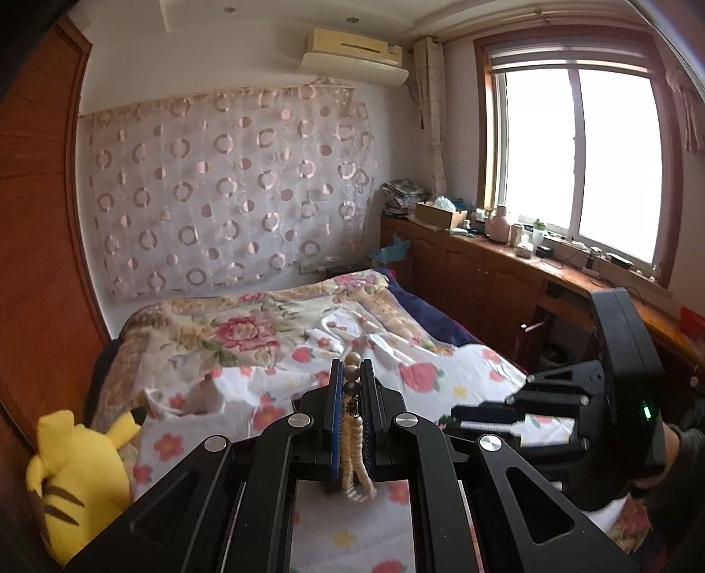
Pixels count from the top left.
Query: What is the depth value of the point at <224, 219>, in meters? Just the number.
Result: 1.742
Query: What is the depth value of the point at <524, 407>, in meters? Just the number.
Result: 0.163
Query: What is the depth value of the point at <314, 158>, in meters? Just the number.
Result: 1.836
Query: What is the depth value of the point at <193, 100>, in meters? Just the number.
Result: 1.251
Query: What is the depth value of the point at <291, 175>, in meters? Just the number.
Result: 1.823
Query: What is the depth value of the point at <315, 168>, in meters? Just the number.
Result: 1.870
